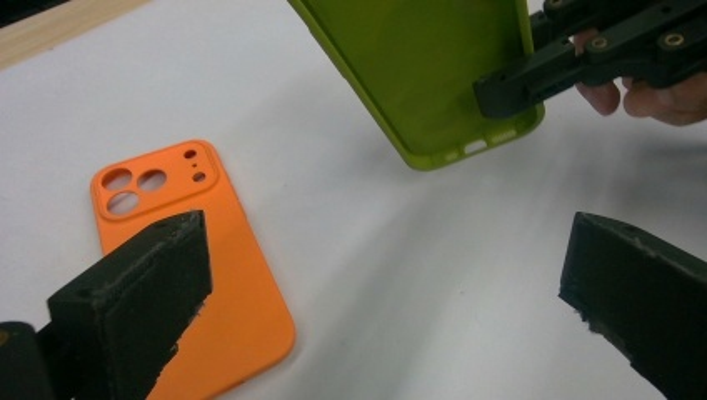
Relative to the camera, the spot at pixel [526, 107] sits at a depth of 6.2 inches.
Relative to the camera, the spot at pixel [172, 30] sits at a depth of 12.7 inches.
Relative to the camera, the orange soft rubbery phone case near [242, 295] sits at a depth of 7.3 inches.
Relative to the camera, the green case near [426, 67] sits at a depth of 6.5 inches.
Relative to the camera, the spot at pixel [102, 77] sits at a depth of 11.1 inches.
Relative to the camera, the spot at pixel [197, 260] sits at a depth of 3.2 inches.
